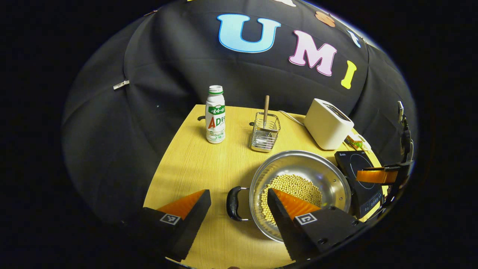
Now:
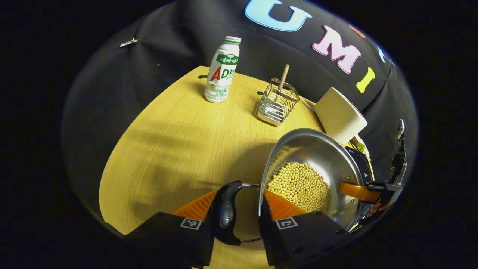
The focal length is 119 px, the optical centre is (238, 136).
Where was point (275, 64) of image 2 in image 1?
[261, 87]
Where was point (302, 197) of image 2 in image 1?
hidden
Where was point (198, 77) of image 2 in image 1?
[198, 119]
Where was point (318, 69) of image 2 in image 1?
[300, 81]
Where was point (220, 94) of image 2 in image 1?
[218, 137]
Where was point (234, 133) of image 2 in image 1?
[235, 166]
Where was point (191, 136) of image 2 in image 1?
[205, 174]
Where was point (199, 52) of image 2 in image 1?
[191, 90]
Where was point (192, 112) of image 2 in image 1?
[201, 154]
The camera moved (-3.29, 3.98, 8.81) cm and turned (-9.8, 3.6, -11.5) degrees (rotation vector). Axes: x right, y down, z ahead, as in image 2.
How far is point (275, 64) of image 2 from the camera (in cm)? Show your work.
Same point in image 1: (261, 87)
Lens distortion: too large to triangulate
Depth by eye ≈ 50.3 cm
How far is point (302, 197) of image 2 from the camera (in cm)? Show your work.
Same point in image 1: hidden, so can't triangulate
Depth by eye ≈ 17.0 cm
